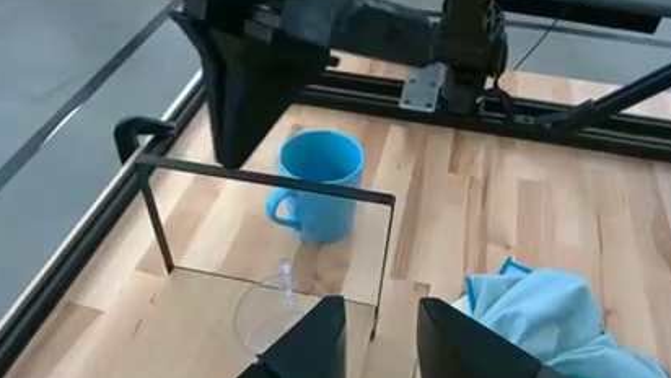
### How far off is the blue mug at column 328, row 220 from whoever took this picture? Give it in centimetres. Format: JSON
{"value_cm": 56.7}

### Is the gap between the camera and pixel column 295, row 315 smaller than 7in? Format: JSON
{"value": false}

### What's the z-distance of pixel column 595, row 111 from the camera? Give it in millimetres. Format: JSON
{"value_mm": 720}

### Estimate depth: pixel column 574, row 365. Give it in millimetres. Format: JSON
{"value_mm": 454}

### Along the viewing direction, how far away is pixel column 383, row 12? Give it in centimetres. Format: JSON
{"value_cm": 19.6}

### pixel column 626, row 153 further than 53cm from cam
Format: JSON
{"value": true}

